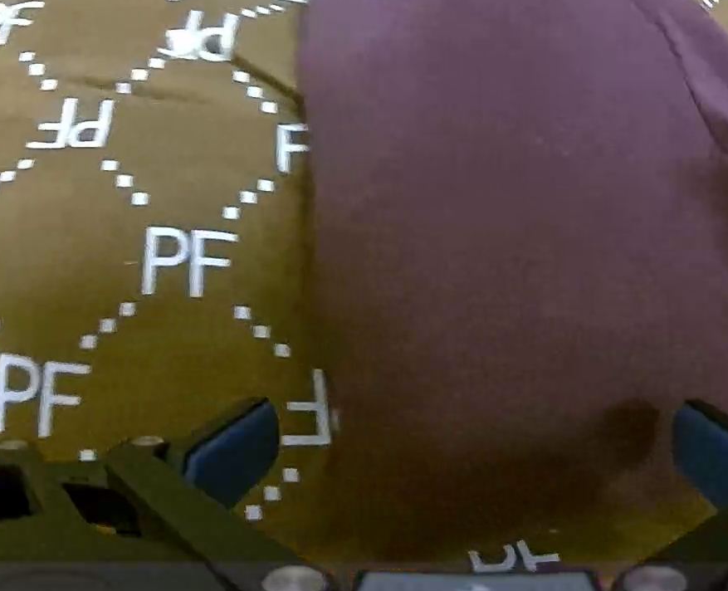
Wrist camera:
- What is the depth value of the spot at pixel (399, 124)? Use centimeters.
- 22.2 centimeters
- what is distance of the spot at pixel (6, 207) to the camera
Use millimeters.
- 202 millimeters
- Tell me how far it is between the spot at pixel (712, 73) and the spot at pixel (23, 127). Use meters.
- 0.302 meters
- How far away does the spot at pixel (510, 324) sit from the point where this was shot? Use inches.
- 7.4 inches
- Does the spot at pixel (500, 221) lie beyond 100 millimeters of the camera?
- yes
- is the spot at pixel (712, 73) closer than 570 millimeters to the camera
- yes
